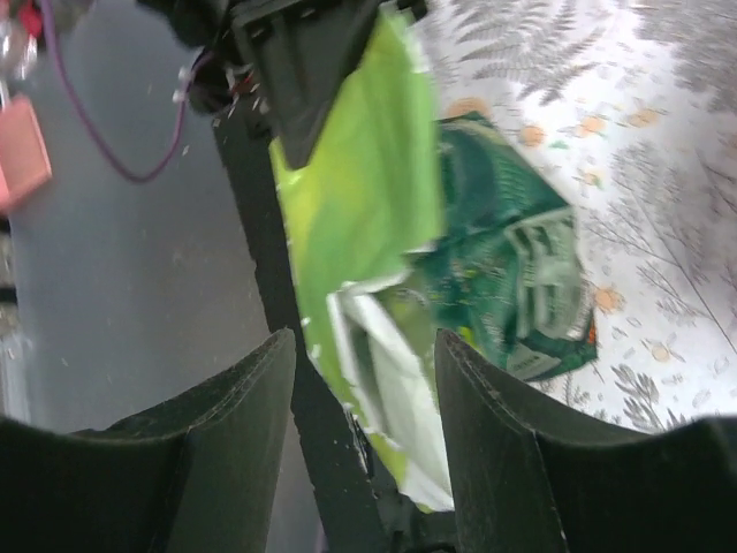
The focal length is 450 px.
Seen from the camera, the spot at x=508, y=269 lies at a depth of 9.2 inches.
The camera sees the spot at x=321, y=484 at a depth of 15.3 inches.
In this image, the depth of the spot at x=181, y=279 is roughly 19.3 inches.
